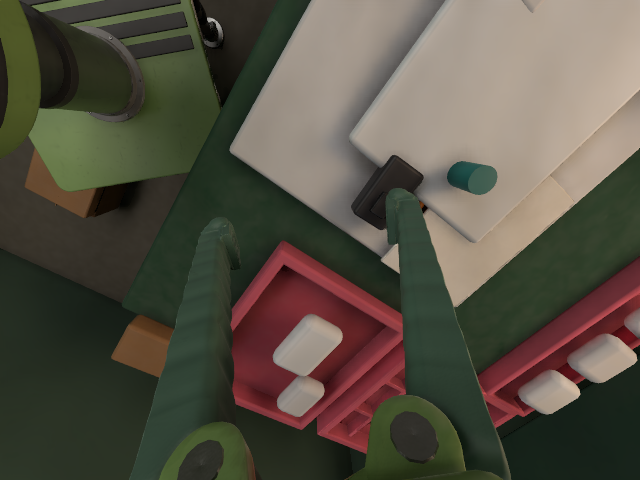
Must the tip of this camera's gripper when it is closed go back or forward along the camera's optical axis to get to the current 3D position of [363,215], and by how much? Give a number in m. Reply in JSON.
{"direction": "forward", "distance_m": 0.237}

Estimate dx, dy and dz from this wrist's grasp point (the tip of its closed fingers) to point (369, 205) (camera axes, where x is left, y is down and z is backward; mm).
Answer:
(-103, -49, -229)

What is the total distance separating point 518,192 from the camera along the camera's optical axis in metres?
0.477

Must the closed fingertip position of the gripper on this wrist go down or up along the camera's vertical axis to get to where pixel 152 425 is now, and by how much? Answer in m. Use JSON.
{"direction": "down", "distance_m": 0.066}

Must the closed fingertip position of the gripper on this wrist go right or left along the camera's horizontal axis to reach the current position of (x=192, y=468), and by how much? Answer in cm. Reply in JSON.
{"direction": "left", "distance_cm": 1.8}

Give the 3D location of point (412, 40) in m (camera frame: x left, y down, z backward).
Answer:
(-0.155, -0.334, -0.408)

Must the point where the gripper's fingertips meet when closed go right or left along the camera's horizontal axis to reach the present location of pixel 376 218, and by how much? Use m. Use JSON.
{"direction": "right", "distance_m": 0.119}

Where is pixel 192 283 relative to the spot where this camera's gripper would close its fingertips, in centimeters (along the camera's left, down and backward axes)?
(6.0, 4.0, 10.2)

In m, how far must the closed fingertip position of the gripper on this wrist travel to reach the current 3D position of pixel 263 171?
0.297

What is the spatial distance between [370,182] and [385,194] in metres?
0.043

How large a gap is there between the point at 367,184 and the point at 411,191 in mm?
83

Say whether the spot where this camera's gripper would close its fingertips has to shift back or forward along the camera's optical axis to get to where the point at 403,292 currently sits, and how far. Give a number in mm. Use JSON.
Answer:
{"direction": "back", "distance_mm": 125}

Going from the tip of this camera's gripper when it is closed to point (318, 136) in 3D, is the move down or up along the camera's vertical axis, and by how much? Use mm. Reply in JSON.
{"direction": "up", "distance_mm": 180}

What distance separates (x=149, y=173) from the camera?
694 millimetres

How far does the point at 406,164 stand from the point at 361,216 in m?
0.122

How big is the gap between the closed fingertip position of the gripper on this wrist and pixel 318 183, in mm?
282

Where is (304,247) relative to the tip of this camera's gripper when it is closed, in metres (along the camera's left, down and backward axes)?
(0.028, 0.034, -0.346)

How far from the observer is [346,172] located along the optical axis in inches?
19.31

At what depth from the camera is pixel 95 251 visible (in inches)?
52.75

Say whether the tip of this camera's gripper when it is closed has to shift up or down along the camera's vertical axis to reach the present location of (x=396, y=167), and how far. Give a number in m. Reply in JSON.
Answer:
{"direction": "up", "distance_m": 0.113}
